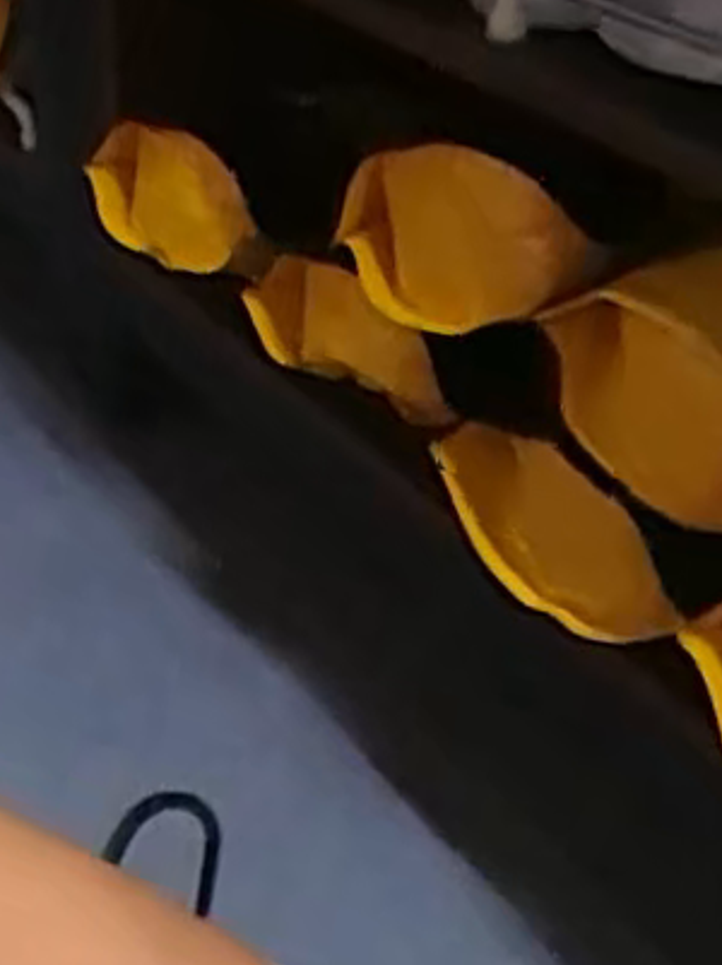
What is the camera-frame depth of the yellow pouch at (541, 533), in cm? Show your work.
Edges: (448, 431), (658, 639)
Actual size across the line of sight ≈ 10.8 cm
Apparent size = √((658 - 448)² + (639 - 431)²) = 296 px
Focal length ≈ 1560 px
Depth = focal length × actual size / apparent size = 1560 × 10.8 / 296 = 56.9 cm
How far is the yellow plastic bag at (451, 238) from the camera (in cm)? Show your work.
Edges: (335, 241), (592, 243)
Actual size across the line of sight ≈ 9.6 cm
Apparent size = √((592 - 335)² + (243 - 241)²) = 257 px
Depth = focal length × actual size / apparent size = 1560 × 9.6 / 257 = 58.3 cm
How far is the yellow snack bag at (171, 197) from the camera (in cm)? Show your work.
Edges: (100, 145), (239, 254)
Actual size across the line of sight ≈ 8.8 cm
Apparent size = √((239 - 100)² + (254 - 145)²) = 177 px
Depth = focal length × actual size / apparent size = 1560 × 8.8 / 177 = 77.6 cm
